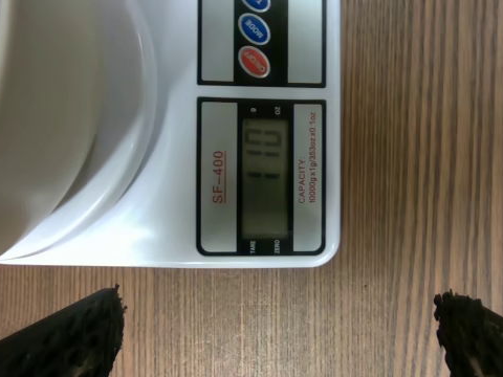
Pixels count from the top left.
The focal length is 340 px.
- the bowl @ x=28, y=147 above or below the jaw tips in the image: above
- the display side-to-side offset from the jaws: left by 1 cm
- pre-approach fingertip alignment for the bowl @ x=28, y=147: left by 6 cm and up by 5 cm
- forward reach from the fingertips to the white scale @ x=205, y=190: 6 cm
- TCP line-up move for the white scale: left by 4 cm and up by 1 cm
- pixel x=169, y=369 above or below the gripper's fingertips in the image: below
